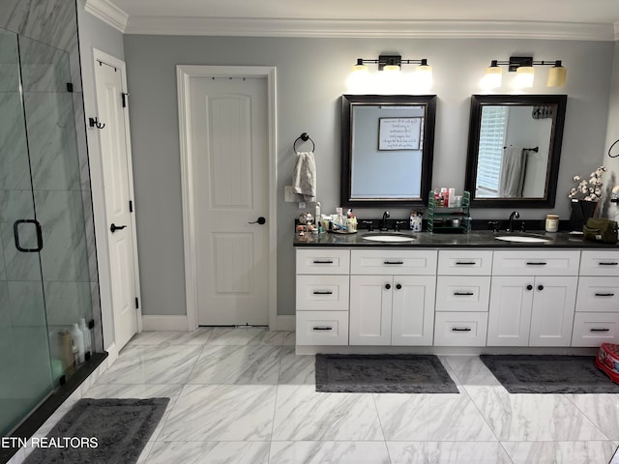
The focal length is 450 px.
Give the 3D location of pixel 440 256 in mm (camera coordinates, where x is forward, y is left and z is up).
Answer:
(3170, -923, -174)

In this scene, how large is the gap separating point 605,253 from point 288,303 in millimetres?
2381

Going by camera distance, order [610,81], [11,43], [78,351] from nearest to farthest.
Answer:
[11,43]
[78,351]
[610,81]

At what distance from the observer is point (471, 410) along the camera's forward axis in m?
2.66

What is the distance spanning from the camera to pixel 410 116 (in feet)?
11.4

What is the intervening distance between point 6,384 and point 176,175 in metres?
1.80

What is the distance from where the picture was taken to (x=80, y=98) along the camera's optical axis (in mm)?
2750

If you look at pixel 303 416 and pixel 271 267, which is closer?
pixel 303 416

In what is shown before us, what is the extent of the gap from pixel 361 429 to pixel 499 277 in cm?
149

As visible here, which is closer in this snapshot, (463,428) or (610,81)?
(463,428)

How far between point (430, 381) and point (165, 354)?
1912 mm

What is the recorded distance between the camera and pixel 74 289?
9.44 feet

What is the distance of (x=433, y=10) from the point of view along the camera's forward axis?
307cm

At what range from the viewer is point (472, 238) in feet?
11.0

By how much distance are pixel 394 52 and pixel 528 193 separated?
1.56m

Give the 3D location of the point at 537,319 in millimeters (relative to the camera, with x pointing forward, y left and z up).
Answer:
(3246, -1643, -631)

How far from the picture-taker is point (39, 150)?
8.51 ft

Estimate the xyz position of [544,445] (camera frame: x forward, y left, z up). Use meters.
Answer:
(2.36, -1.23, -1.12)

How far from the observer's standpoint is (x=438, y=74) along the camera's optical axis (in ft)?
11.4

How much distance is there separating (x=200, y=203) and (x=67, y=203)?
106 centimetres

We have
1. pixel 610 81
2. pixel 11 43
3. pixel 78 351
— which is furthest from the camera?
pixel 610 81

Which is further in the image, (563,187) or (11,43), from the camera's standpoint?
(563,187)

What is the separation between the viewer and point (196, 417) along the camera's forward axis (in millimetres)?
2588
